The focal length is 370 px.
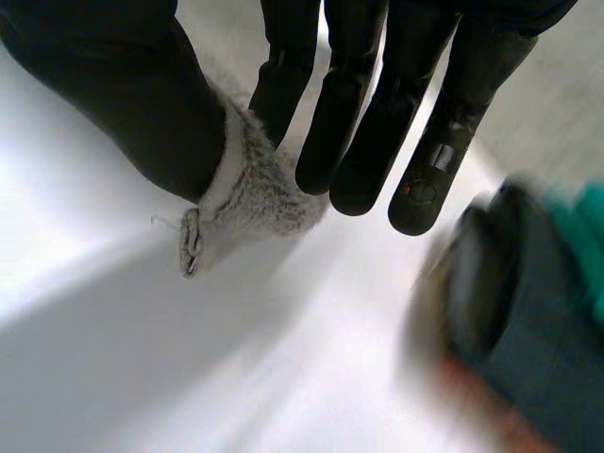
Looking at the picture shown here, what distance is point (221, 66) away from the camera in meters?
0.33

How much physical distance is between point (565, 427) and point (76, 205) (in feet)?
1.06

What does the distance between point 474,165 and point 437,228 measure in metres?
0.25

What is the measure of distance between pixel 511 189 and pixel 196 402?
283mm

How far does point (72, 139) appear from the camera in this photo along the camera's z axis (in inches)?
8.70

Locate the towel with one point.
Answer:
(250,202)

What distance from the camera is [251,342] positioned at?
0.734 ft

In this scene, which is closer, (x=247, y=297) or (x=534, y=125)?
(x=247, y=297)

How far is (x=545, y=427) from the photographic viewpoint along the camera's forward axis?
0.23 m

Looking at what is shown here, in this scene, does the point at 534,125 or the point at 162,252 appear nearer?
the point at 162,252

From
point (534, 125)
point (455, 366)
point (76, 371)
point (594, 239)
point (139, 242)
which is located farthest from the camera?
point (534, 125)

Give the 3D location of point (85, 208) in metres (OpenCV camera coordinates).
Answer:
(-0.119, -0.009, 0.206)

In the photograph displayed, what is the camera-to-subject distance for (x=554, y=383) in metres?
0.23

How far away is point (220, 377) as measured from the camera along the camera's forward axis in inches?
8.02

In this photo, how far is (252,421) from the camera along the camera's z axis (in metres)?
0.20

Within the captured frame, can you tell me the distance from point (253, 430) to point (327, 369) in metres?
0.07

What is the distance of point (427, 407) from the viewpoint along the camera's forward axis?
0.918 ft

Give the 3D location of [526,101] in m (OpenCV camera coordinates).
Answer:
(0.365, -0.196, 0.591)
